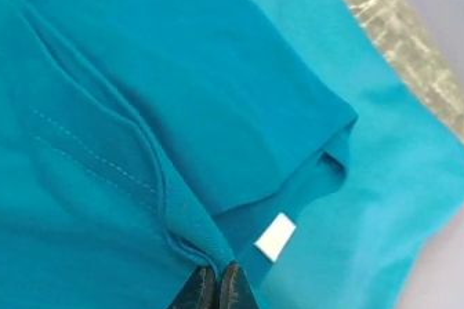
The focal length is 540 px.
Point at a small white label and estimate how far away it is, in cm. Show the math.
Location: (281, 229)
Opposite edges: (264, 254), (290, 219)
Size in pixels = √((290 − 264)² + (254 − 219)²) = 44 px
Real size ≈ 2.5 cm
Distance from the camera = focal length × real size ÷ size in pixels = 540 × 2.5 ÷ 44 = 30.7 cm
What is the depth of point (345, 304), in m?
0.346
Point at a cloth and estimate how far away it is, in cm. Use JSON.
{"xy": [330, 291], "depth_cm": 33.7}
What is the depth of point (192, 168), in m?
0.268
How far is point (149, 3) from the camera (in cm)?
28.2
